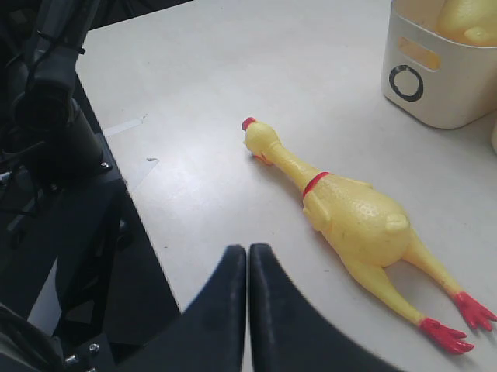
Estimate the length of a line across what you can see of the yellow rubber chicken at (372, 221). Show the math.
Actual size: about 8.3 cm
Edges: (337, 253), (396, 202)
Size in the image = sqrt((396 - 337)^2 + (253 - 202)^2) = 78 px
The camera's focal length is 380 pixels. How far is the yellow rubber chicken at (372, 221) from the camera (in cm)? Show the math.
Depth = focal length * actual size / size in the image = 380 * 8.3 / 78 = 40.4 cm
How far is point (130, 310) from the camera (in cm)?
52.5
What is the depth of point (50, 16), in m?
0.396
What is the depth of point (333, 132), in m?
0.592
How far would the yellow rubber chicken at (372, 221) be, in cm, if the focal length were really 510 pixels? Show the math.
Depth = focal length * actual size / size in the image = 510 * 8.3 / 78 = 54.3 cm
